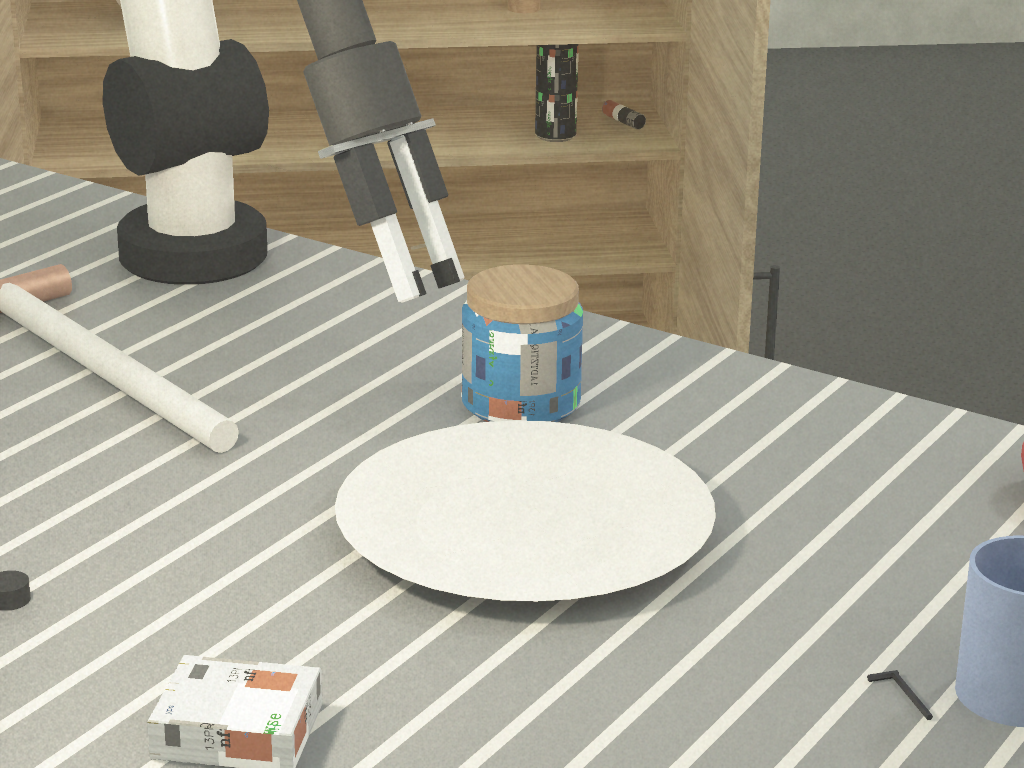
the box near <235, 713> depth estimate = 1.23 m
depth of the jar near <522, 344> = 1.59 m
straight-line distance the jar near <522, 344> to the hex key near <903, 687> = 0.42 m
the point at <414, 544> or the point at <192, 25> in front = the point at <414, 544>
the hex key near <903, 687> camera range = 1.30 m
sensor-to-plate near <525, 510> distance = 1.50 m
